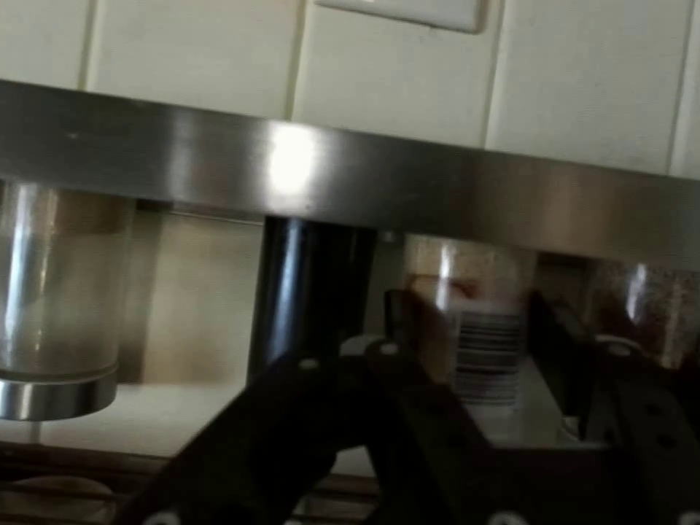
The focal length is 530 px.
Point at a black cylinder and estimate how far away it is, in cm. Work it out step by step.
Position in the image: (317, 254)
Opposite edges: (256, 296), (364, 310)
Size in the image = √((364 - 256)² + (310 - 296)²) = 109 px
Real size ≈ 3.8 cm
Depth = focal length × real size / size in the image = 530 × 3.8 / 109 = 18.5 cm
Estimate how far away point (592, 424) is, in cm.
11.5
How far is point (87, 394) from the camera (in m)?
0.19
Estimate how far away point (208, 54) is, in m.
0.22
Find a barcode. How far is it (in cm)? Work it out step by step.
Position in the image: (485, 378)
Opposite edges: (484, 405), (490, 314)
Size in the image = √((490 - 484)² + (405 - 314)²) = 91 px
Real size ≈ 2.8 cm
Depth = focal length × real size / size in the image = 530 × 2.8 / 91 = 16.3 cm
